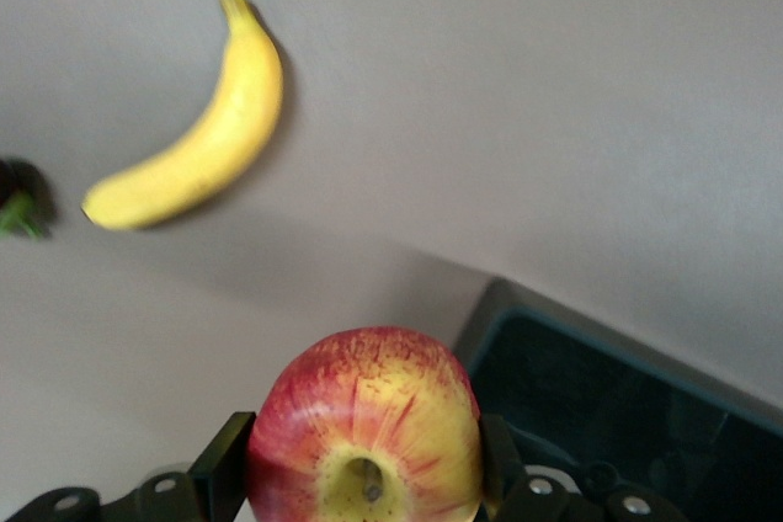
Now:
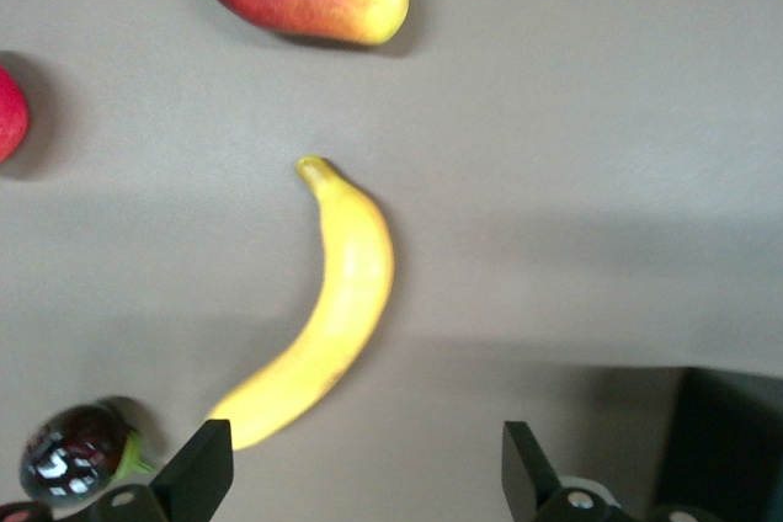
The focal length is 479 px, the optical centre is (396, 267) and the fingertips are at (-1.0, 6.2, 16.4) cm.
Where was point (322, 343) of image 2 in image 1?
[199, 153]
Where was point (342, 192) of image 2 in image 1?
[250, 31]
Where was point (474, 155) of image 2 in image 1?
[376, 40]
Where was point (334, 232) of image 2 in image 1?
[233, 62]
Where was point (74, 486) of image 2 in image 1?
out of view
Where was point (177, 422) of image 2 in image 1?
[69, 198]
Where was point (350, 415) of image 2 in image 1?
[214, 232]
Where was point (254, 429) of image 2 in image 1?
[122, 210]
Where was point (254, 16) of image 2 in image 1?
out of view
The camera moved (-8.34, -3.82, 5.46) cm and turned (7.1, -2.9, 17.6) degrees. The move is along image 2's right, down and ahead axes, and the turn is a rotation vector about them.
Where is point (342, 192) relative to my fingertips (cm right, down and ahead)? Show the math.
Match in image 1: (250, 31)
Lens distortion: small
With the camera's turn undone = (250, 31) rotated by (-7.1, 2.9, -17.6) degrees = (230, 150)
Shift in x = 230 - 342 = -112 px
Pixels from centre = 230 - 396 = -166 px
Depth = (focal length * move right - pixels from centre * move ahead) / shift = (479 * (-8.34) - (-166) * 5.46) / (-112) = (-3994.86 - (-906.36)) / (-112) = -3088.5 / (-112) = 27.6 cm
Right of the camera = (x - centre x) * depth / focal length = (342 - 396) * 27.6 / 479 = -3.1 cm
Down from the camera = (y - centre y) * depth / focal length = (192 - 267) * 27.6 / 479 = -4.3 cm
Offset = (right, down, depth) - fingertips = (-3.1, -4.3, 27.6) - (-1.0, 6.2, 16.4) = (-2.1, -10.5, 11.2) cm
Between the fingers? no
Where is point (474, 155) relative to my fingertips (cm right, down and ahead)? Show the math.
Match in image 1: (376, 40)
Lens distortion: small
With the camera's turn undone = (376, 40) rotated by (-7.1, 2.9, -17.6) degrees = (345, 121)
Shift in x = 345 - 474 = -129 px
Pixels from centre = 345 - 396 = -51 px
Depth = (focal length * move right - pixels from centre * move ahead) / shift = (479 * (-8.34) - (-51) * 5.46) / (-129) = (-3994.86 - (-278.46)) / (-129) = -3716.4 / (-129) = 28.8 cm
Right of the camera = (x - centre x) * depth / focal length = (474 - 396) * 28.8 / 479 = 4.7 cm
Down from the camera = (y - centre y) * depth / focal length = (155 - 267) * 28.8 / 479 = -6.7 cm
Offset = (right, down, depth) - fingertips = (4.7, -6.7, 28.8) - (-1.0, 6.2, 16.4) = (5.7, -12.9, 12.4) cm
Between the fingers? no
